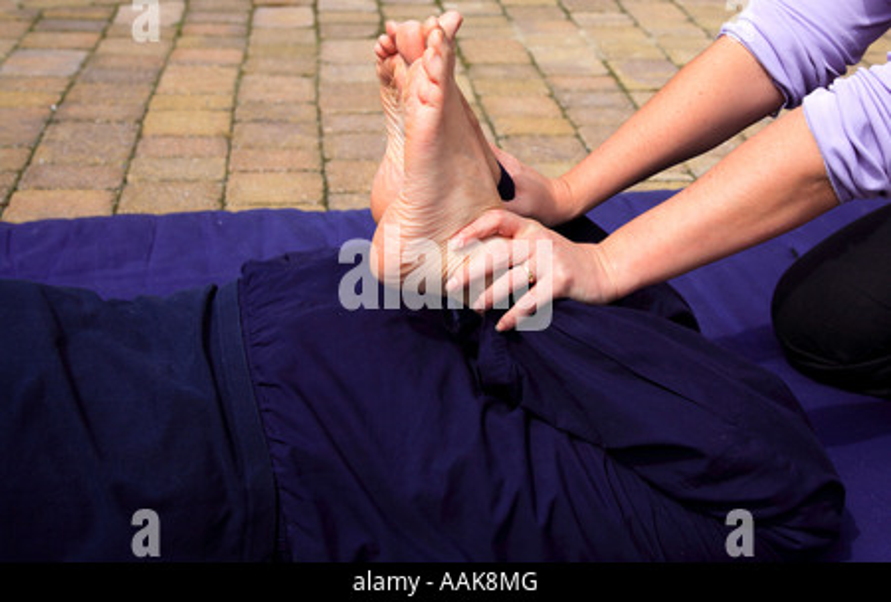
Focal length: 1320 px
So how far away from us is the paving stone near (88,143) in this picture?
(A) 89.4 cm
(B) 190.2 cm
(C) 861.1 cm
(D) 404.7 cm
(B) 190.2 cm
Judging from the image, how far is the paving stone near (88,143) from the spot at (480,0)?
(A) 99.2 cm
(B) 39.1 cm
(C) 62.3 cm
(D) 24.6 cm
(A) 99.2 cm
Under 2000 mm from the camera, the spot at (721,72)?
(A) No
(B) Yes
(B) Yes
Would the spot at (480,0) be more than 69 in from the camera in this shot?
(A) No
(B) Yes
(B) Yes
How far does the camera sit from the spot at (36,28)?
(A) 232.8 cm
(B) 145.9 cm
(A) 232.8 cm
